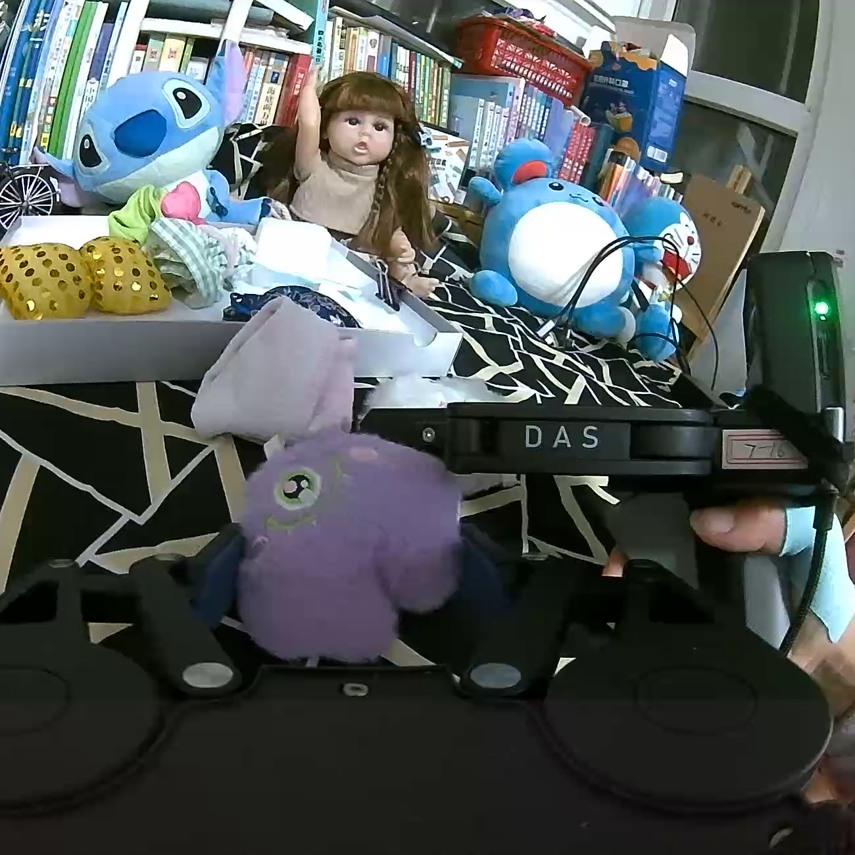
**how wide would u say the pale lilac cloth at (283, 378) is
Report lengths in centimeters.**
Roughly 6.6 cm

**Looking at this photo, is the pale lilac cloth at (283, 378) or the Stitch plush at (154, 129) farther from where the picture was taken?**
The Stitch plush

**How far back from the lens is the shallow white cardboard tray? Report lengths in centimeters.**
Roughly 23.3 cm

